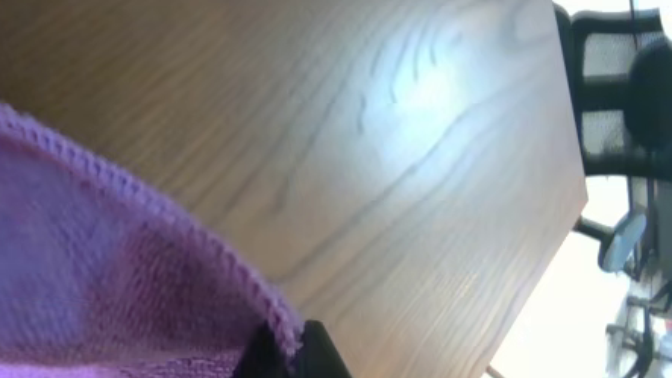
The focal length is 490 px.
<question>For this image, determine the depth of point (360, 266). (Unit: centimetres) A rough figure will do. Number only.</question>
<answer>31</answer>
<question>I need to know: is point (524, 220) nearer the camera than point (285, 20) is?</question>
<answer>no</answer>
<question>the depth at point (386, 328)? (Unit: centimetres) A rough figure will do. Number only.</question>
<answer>33</answer>
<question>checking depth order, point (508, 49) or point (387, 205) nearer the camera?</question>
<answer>point (387, 205)</answer>
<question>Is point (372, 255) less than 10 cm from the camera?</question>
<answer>no</answer>
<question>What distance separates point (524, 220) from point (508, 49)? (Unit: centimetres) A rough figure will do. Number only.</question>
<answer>15</answer>
